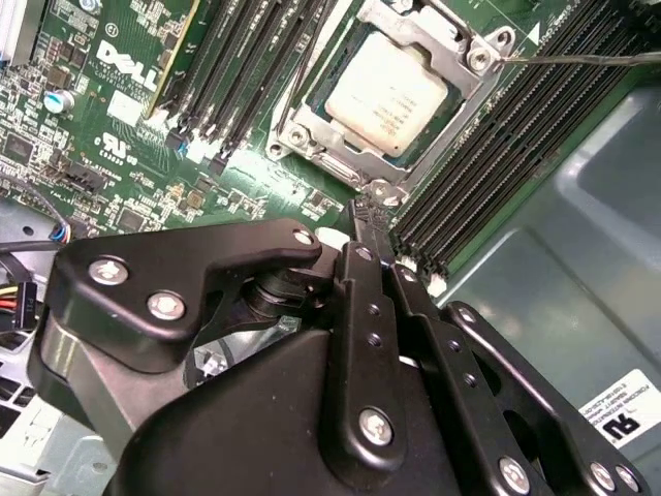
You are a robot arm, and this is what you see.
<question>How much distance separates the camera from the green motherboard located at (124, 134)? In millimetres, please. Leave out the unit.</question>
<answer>189</answer>
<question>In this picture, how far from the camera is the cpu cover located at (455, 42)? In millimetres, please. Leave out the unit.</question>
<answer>166</answer>
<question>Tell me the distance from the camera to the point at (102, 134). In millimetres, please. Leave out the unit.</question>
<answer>189</answer>
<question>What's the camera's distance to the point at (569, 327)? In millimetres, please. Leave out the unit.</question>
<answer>154</answer>
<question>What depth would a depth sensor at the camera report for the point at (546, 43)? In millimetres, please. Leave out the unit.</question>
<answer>172</answer>
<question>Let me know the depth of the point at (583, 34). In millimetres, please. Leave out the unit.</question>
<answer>169</answer>
